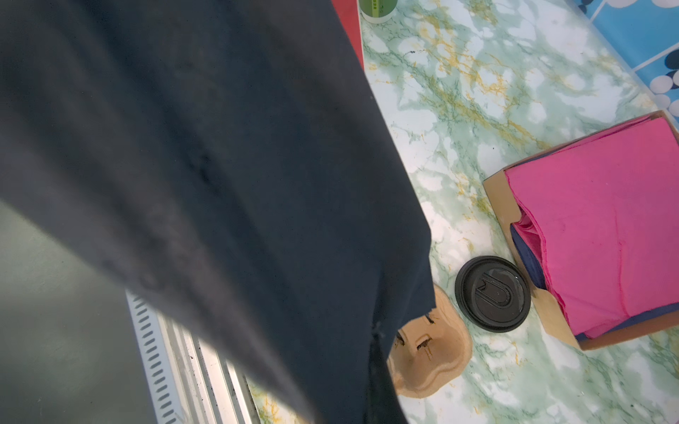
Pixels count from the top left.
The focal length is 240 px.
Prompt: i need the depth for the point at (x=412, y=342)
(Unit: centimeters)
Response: ~29.6 cm

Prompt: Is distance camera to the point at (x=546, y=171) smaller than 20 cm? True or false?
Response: False

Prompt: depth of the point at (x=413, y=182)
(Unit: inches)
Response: ~14.2 in

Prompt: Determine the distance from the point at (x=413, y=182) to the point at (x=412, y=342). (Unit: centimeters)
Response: ~20.4 cm

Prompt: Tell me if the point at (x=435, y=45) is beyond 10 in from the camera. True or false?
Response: True

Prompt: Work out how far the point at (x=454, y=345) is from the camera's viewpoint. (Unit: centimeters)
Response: ~26.2 cm

